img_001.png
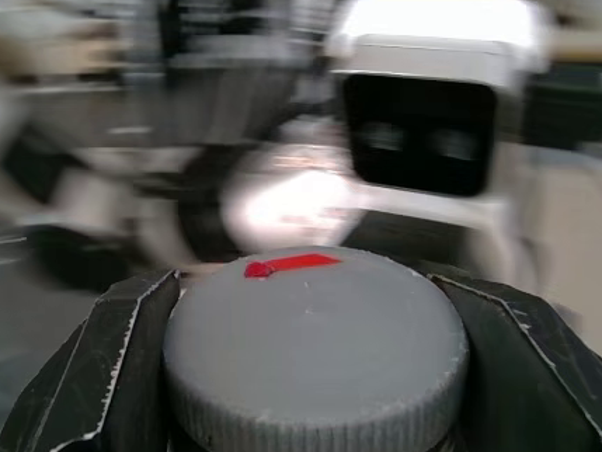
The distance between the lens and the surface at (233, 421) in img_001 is 70 mm.
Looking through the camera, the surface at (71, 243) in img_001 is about 276 mm away.
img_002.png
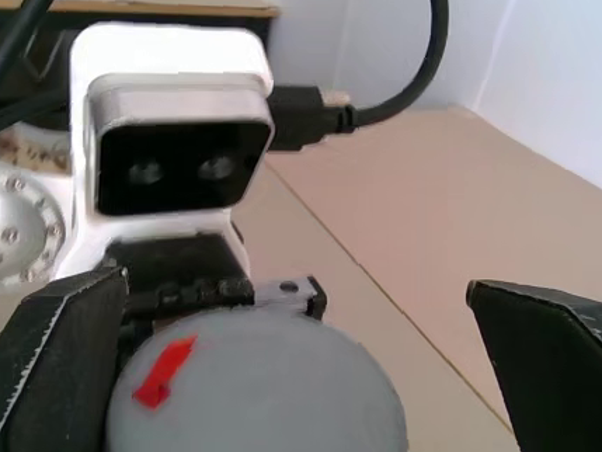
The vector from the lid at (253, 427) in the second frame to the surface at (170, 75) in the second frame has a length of 78 mm.
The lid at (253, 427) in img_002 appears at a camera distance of 92 mm.
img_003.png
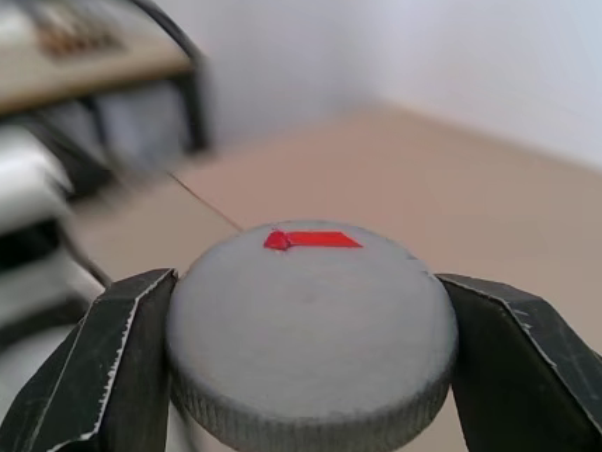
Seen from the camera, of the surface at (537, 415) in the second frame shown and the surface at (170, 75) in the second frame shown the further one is the surface at (170, 75) in the second frame shown.
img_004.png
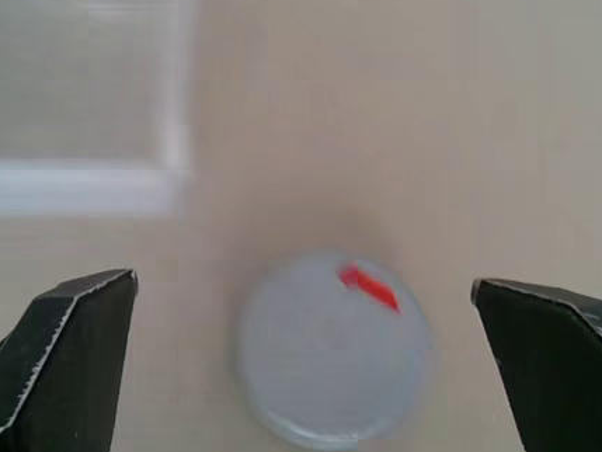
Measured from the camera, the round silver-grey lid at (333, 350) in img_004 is 146 mm away.
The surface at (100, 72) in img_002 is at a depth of 119 mm.
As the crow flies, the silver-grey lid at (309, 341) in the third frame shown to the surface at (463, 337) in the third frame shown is 25 mm.
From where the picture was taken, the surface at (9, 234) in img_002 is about 200 mm away.
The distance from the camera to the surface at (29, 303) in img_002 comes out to 72 mm.
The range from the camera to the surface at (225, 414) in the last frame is 133 mm.
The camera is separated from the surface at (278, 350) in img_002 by 106 mm.
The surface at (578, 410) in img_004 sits 75 mm from the camera.
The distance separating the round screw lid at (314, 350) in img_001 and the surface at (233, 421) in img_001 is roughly 16 mm.
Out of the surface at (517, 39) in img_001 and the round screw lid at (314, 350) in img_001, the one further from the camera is the surface at (517, 39) in img_001.
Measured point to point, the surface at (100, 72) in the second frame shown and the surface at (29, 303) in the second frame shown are 64 mm apart.
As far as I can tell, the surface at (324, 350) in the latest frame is 146 mm from the camera.
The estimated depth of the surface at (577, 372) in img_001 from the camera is 66 mm.
